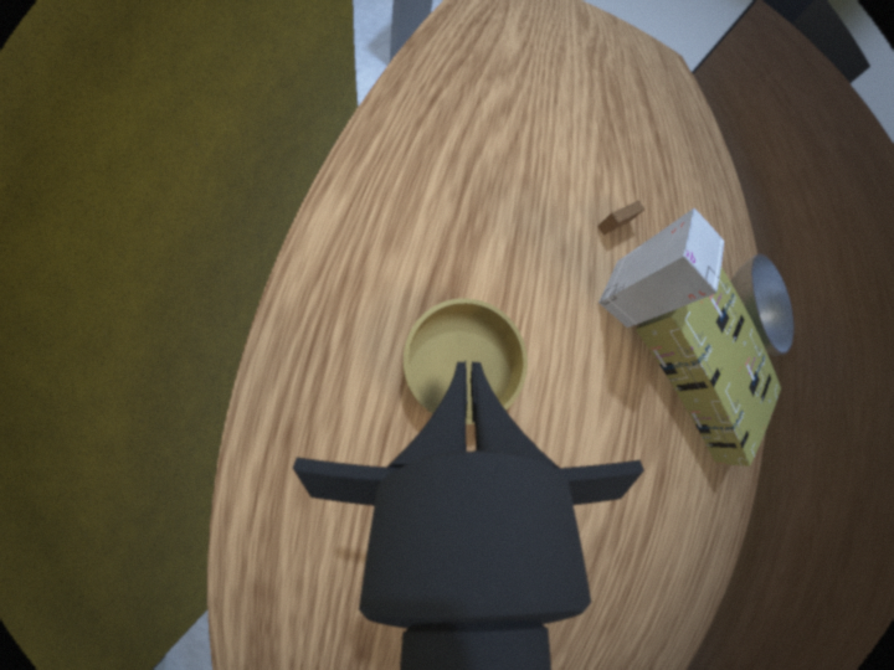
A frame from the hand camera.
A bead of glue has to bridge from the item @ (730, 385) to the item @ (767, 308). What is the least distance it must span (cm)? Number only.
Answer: 1.0
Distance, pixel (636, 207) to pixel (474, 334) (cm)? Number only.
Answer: 21.0
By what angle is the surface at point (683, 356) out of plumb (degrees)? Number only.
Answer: 0
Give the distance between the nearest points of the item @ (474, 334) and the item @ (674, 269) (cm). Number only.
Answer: 9.5
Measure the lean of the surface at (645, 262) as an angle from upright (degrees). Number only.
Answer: 0
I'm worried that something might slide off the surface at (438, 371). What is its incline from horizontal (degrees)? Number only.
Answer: 0
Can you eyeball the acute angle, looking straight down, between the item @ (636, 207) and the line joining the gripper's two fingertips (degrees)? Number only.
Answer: 32
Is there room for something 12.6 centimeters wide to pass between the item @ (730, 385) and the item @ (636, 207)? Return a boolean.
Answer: False
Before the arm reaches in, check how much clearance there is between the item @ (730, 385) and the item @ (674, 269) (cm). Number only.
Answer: 0.9
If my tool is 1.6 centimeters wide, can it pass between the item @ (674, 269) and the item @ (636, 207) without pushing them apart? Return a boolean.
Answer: True
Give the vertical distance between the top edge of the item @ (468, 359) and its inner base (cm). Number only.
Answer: 2.1
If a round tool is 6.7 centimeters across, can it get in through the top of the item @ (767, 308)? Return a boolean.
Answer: True
